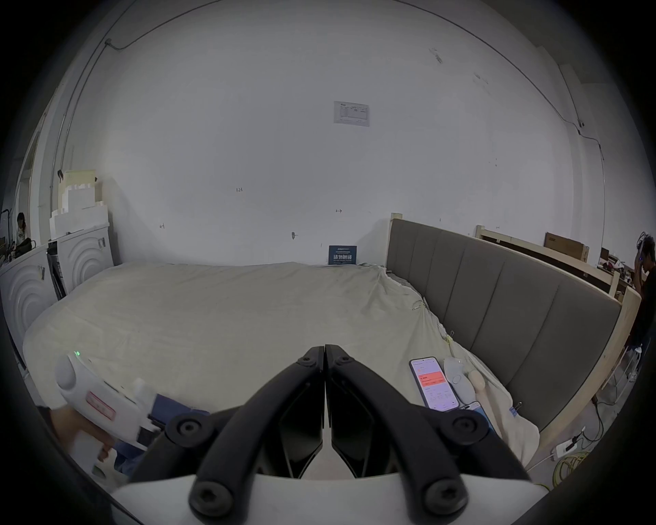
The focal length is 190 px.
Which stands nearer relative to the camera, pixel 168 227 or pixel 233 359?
pixel 233 359

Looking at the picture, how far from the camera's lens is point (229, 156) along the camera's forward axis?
97.0 cm

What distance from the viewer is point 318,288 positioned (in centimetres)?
83.1

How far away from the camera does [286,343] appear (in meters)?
0.496

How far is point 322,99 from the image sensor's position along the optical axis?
917 mm

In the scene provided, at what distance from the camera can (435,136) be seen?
102.8 centimetres

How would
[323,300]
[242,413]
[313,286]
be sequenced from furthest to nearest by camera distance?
[313,286] → [323,300] → [242,413]

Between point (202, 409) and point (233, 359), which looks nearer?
point (202, 409)

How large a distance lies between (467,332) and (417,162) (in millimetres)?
1089

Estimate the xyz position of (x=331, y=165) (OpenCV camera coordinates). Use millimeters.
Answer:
(19, -573, 1057)

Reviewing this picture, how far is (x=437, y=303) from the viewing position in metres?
0.607

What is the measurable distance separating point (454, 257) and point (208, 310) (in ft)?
2.808

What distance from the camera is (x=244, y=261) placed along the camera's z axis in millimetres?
1171

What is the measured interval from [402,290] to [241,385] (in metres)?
0.669

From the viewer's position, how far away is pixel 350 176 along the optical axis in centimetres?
108.5

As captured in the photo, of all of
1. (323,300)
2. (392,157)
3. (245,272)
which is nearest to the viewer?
(323,300)

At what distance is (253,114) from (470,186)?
1606mm

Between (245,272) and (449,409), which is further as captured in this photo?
(245,272)

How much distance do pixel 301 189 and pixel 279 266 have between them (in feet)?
1.542

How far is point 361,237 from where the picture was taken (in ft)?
3.950

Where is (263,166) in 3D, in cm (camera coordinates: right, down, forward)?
(-38.7, -56.8, 101.9)

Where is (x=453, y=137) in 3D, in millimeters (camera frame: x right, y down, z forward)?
(913, -919, 1030)

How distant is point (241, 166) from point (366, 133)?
2.580 feet
